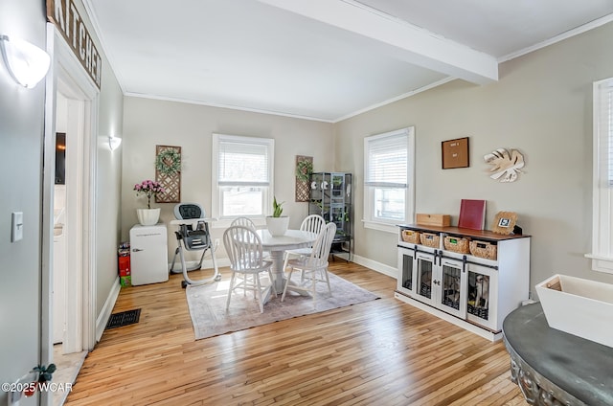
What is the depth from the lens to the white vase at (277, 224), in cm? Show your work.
Edges: (266, 226), (288, 226)
Physical size across the view ≈ 27.3 cm
Apparent size = 288 - 266 = 22 px
Focal length ≈ 280 px
Depth = focal length × physical size / apparent size = 280 × 27.3 / 22 = 347.5 cm
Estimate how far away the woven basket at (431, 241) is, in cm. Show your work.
Edges: (420, 240), (439, 240)
Physical size across the view ≈ 22.0 cm
Apparent size = 439 - 420 = 19 px
Depth = focal length × physical size / apparent size = 280 × 22.0 / 19 = 324.2 cm
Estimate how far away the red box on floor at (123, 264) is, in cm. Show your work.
Edges: (123, 255), (124, 276)
Physical size across the view ≈ 27.6 cm
Apparent size = √((124 - 123)² + (276 - 255)²) = 21 px
Depth = focal length × physical size / apparent size = 280 × 27.6 / 21 = 368.0 cm
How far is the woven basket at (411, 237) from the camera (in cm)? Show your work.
Edges: (401, 235), (420, 235)
Physical size across the view ≈ 22.3 cm
Apparent size = 420 - 401 = 19 px
Depth = focal length × physical size / apparent size = 280 × 22.3 / 19 = 328.6 cm
